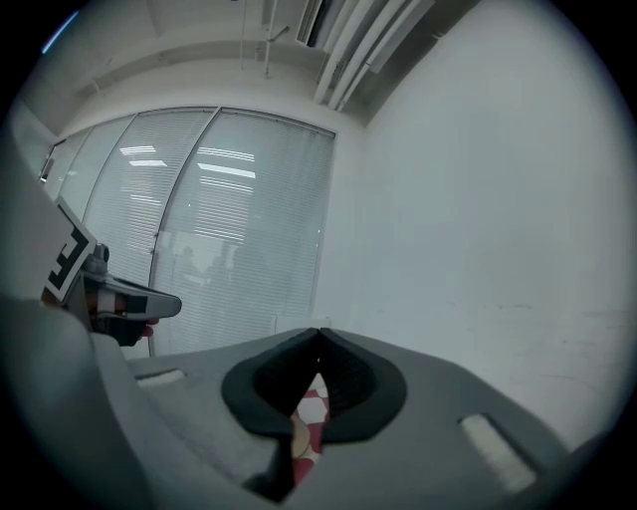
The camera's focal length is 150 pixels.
distance camera to the spot at pixel (205, 269) ... 30.5 in
camera depth of the spot at pixel (278, 122) ... 39.6 in
the spot at pixel (333, 280) z distance from camera ... 38.3 in
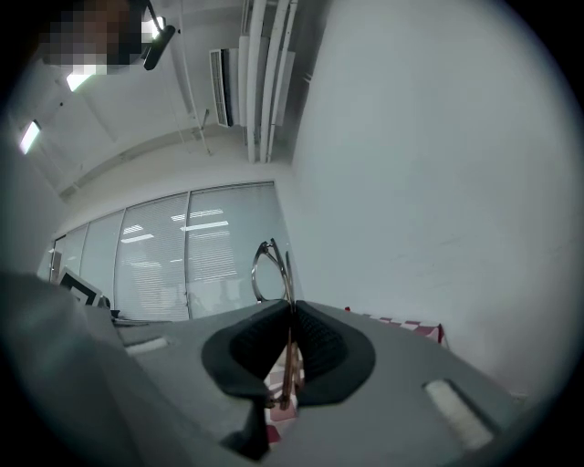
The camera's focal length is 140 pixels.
distance camera to the spot at pixel (192, 234) ... 50.4 in
camera depth of the spot at pixel (278, 201) ... 63.4 in
the spot at pixel (224, 271) z distance from camera ... 47.7 in
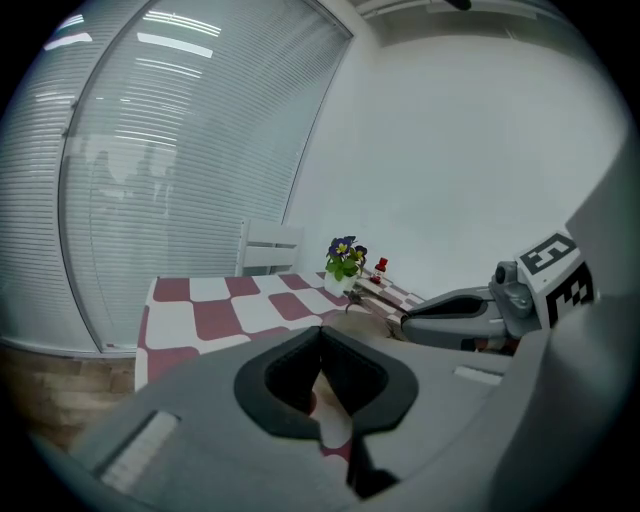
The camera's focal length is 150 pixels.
distance camera to the spot at pixel (393, 199) ... 25.9 in
camera depth of the spot at pixel (269, 143) ... 23.5 in
the spot at pixel (227, 320) z distance from camera ... 7.8 in
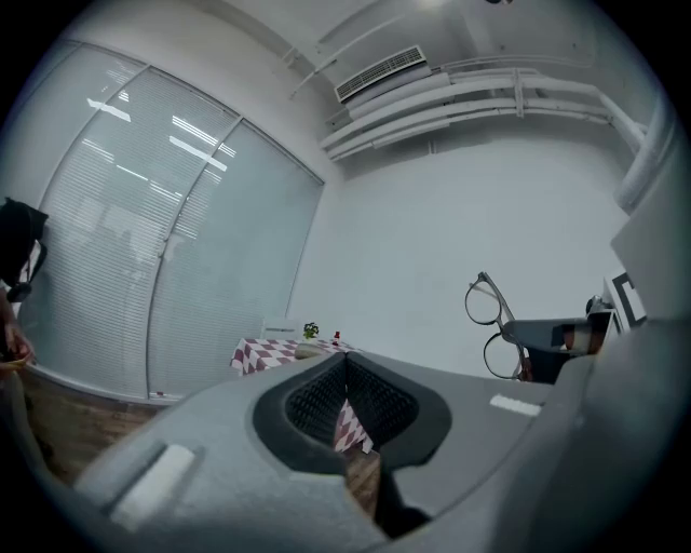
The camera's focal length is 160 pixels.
distance camera to the spot at pixel (447, 152) ... 47.5 in
camera depth of the spot at pixel (414, 318) ... 41.0 in
the spot at pixel (405, 273) z distance from camera ... 46.1 in
